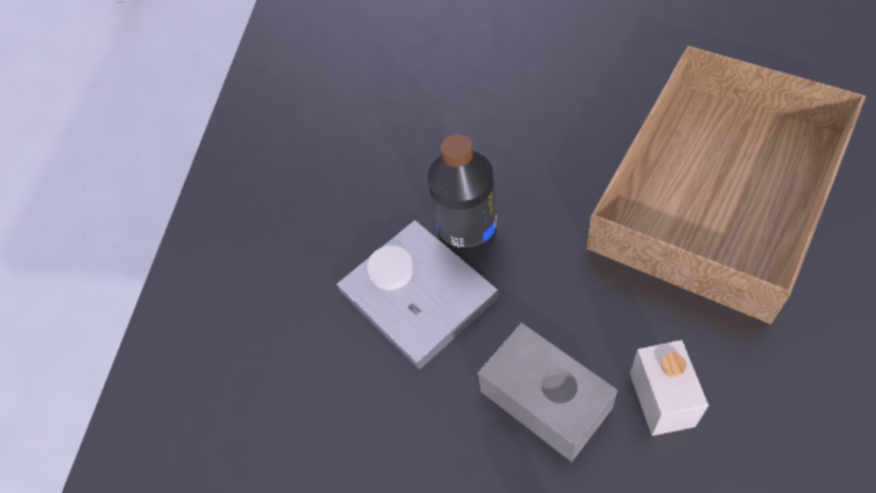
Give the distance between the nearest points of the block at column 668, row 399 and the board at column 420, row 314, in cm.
15.4 cm
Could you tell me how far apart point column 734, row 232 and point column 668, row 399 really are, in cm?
23.8 cm
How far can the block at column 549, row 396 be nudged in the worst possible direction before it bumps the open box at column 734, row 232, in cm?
13.5 cm
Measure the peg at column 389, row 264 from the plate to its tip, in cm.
1.2 cm
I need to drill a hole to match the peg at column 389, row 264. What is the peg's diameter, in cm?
4.8 cm
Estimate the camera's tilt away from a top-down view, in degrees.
33°
